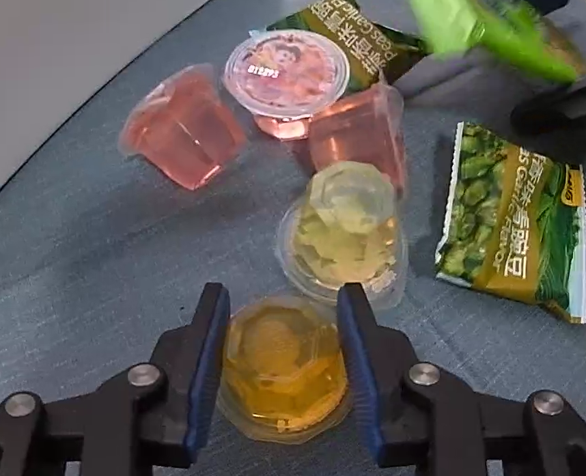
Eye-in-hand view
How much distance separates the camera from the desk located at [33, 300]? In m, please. 0.135m or so.
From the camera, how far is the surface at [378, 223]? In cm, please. The depth is 12.4cm.
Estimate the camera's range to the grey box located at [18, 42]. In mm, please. 125mm or so.
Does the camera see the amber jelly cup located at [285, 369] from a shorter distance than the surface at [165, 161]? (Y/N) Y.
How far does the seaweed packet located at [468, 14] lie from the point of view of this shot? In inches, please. 4.5in.
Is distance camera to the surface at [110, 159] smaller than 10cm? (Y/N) N.
